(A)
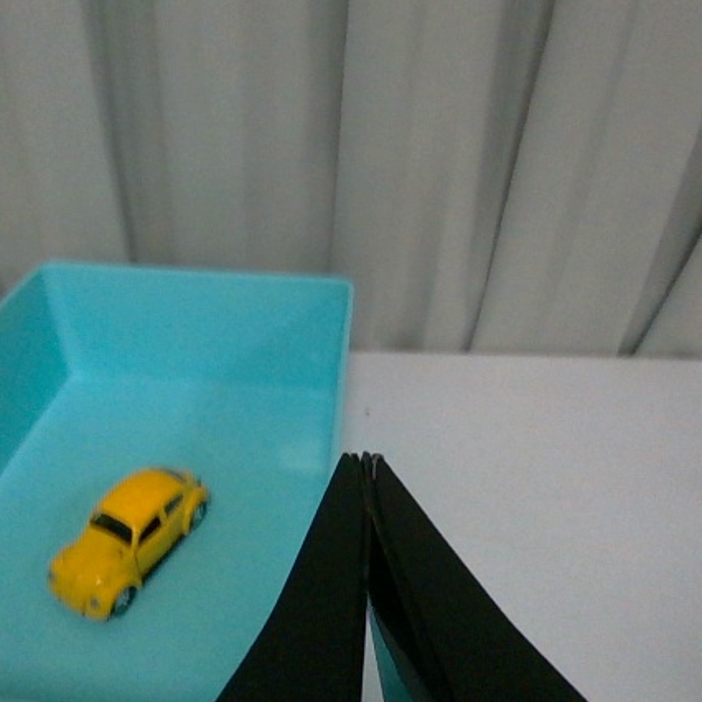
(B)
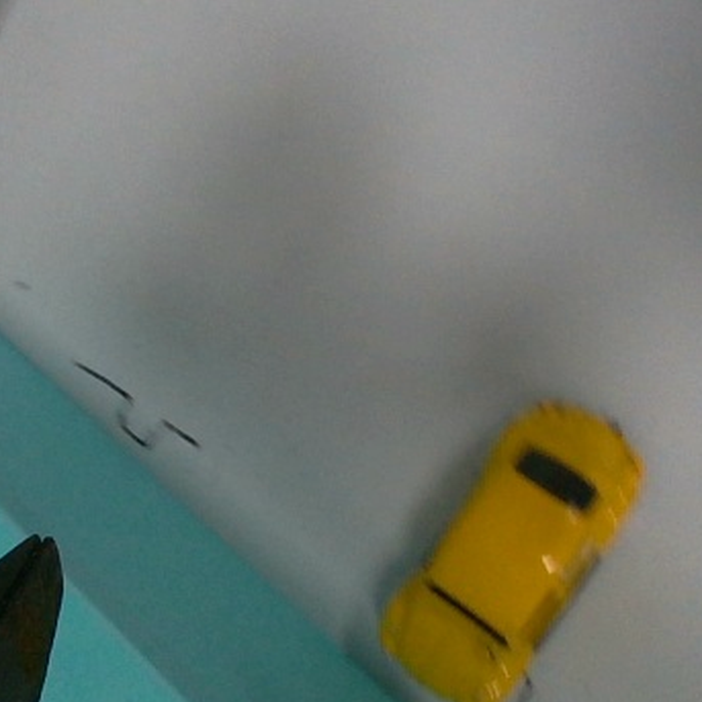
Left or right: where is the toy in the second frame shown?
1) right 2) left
1)
